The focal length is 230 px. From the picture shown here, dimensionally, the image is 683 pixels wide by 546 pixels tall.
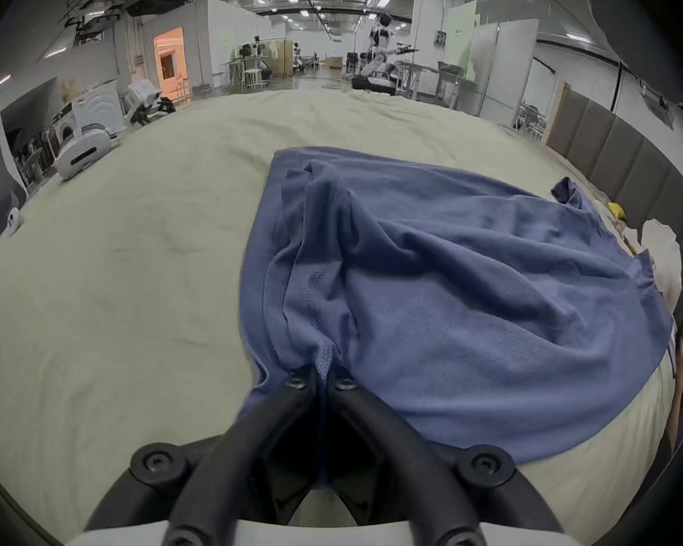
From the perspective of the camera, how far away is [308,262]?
13.7 cm

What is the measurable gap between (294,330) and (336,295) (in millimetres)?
32

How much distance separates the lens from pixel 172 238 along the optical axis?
0.144 metres

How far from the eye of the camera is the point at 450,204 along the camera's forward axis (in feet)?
0.640

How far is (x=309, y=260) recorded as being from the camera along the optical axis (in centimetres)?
13.8

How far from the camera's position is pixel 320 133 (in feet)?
0.970

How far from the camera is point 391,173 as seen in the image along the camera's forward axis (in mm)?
208

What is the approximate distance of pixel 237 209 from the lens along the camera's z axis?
0.169 meters

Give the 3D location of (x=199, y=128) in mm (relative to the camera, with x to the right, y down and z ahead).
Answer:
(-267, -278, 328)

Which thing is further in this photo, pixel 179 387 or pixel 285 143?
pixel 285 143

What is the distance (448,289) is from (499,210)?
131mm

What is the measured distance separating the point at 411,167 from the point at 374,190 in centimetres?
5.7

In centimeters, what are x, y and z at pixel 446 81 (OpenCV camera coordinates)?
(191.5, -330.9, 285.5)

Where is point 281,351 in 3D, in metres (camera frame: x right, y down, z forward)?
(-0.028, 0.038, 0.104)

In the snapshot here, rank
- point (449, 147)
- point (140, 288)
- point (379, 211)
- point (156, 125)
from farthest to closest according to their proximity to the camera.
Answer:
point (156, 125)
point (449, 147)
point (379, 211)
point (140, 288)

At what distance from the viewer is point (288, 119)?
0.347 metres

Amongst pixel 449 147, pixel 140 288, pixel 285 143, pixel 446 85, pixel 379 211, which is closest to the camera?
pixel 140 288

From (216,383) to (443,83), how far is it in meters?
4.870

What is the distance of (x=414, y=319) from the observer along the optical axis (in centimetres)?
12.3

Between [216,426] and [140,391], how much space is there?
0.048 metres

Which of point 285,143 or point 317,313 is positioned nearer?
point 317,313

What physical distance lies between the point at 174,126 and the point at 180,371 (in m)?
0.572

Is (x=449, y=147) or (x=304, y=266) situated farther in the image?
(x=449, y=147)
